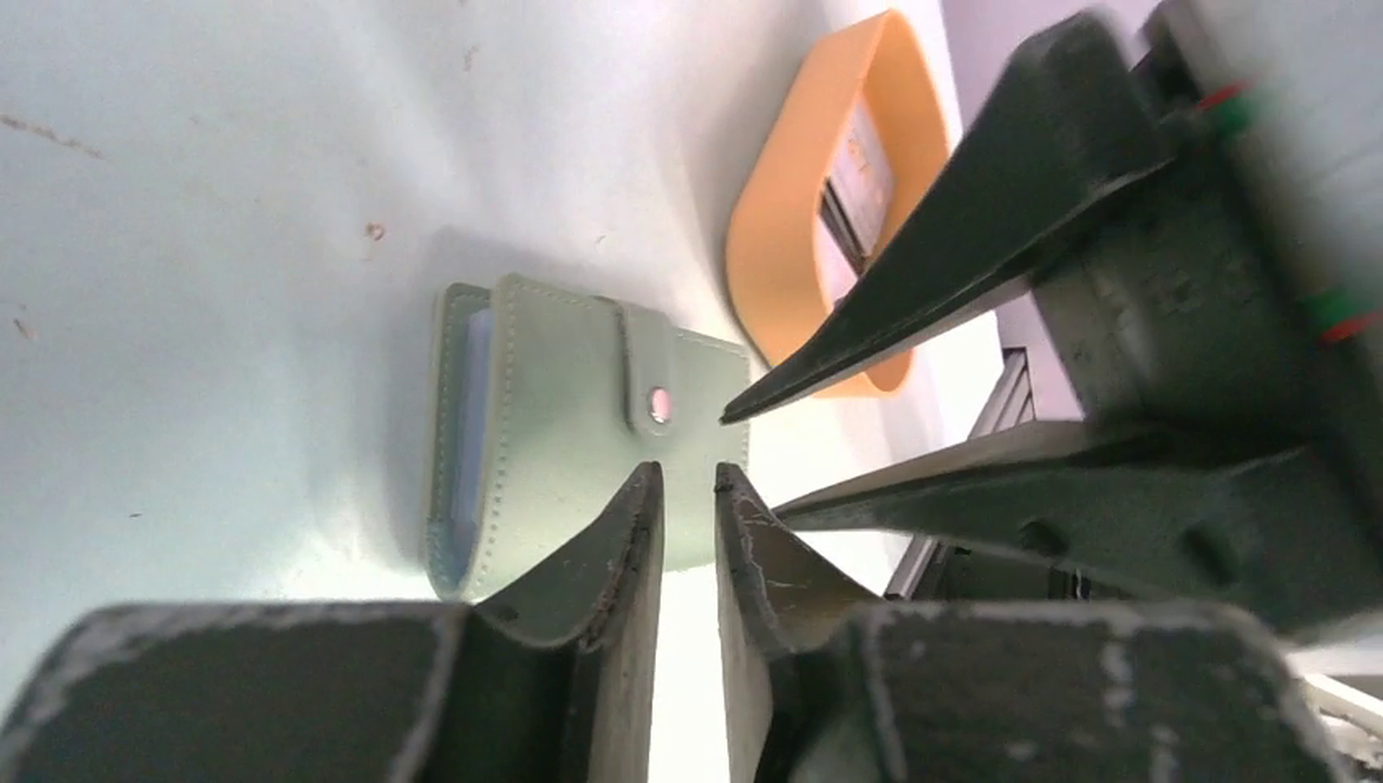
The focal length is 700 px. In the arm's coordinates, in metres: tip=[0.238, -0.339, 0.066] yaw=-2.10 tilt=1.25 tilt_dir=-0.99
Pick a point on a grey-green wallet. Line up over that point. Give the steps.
Grey-green wallet: pixel (607, 384)
Where the gripper would land: (687, 477)
Error right in the picture: about 0.014 m (measured in the arm's xy plane; from this camera angle, the point appears left of the landing spot)
Error up in the picture: about 0.026 m
Picture right, in the arm's axes = (cos(yaw), sin(yaw)) = (cos(-2.10), sin(-2.10)) = (-0.505, -0.863)
Picture up, in the arm's axes = (-sin(yaw), cos(yaw)) = (0.863, -0.505)
Move = error right * picture right + error up * picture up = 0.014 * (-0.505, -0.863) + 0.026 * (0.863, -0.505) = (0.015, -0.025) m
Goal = tip + move = (0.238, -0.339) + (0.015, -0.025) = (0.253, -0.364) m
Distance to move = sqrt(0.015^2 + (-0.025)^2) = 0.029 m
Lined up to begin with (within 0.02 m)? 0.029 >= 0.02, so no
